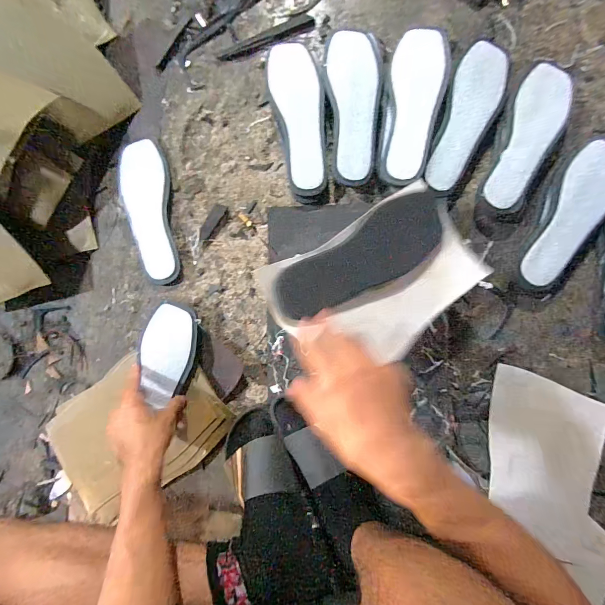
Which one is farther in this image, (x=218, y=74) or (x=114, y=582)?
(x=218, y=74)

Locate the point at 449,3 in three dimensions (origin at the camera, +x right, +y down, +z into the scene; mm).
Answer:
(244, -496, 530)

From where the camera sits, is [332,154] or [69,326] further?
[69,326]

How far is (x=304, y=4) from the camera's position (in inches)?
21.82

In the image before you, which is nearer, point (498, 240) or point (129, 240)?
point (498, 240)

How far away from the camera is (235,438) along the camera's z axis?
53.6 centimetres

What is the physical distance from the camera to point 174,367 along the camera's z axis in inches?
20.28

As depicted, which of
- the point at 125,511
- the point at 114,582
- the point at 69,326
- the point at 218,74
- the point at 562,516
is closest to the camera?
the point at 114,582

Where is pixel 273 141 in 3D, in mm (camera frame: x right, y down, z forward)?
(-52, -286, 567)

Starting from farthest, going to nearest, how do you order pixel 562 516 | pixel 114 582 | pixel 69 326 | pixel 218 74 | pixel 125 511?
pixel 69 326 → pixel 218 74 → pixel 562 516 → pixel 125 511 → pixel 114 582

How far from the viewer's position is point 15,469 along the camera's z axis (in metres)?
0.619

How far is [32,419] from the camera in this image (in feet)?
2.044

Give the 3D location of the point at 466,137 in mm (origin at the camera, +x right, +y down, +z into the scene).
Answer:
(255, -256, 496)

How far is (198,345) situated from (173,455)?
181mm

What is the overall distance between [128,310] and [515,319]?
0.651m

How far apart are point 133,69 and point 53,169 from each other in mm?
226

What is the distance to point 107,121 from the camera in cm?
56.9

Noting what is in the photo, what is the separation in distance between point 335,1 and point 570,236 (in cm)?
54.8

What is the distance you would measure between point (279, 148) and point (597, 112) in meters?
0.514

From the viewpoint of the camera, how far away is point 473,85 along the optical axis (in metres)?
0.494

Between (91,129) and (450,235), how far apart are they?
629mm

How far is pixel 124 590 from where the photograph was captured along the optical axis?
31.5cm

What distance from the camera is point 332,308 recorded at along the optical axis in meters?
0.398
